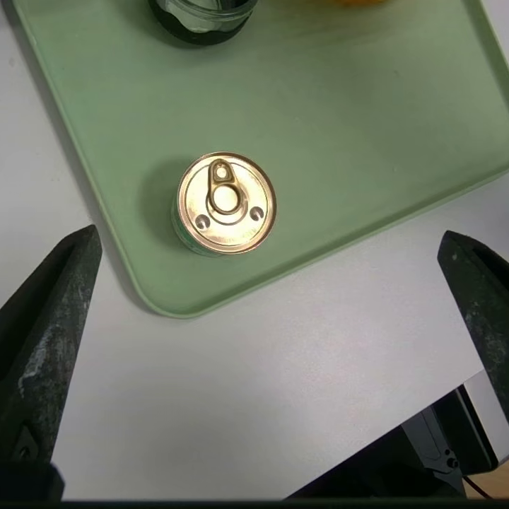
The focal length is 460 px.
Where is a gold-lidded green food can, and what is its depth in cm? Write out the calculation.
Pixel: (225, 207)
Endpoints: (174, 203), (276, 203)
Size in pixels = 276 - 174 = 102 px
Physical size ≈ 6.6 cm
Depth = focal length * physical size / size in pixels = 460 * 6.6 / 102 = 29.8 cm
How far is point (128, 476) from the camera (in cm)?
28.7
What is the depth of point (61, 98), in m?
0.300
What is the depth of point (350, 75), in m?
0.370
